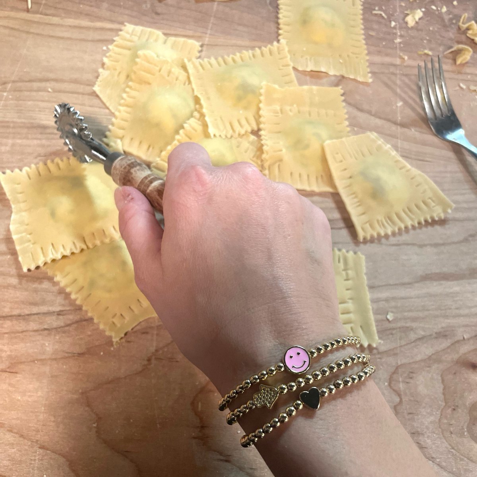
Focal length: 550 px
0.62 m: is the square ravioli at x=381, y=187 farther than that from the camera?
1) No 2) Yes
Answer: 1)
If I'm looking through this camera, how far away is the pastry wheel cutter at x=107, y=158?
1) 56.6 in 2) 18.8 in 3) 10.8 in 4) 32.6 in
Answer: 3)
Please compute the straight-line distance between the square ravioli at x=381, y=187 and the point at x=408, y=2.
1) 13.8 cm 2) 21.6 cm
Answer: 1)
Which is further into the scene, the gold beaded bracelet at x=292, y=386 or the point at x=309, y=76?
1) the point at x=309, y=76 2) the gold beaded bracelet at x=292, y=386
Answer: 1)
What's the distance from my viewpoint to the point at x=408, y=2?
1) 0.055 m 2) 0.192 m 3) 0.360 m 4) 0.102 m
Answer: 3)
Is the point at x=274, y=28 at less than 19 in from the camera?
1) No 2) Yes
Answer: 2)
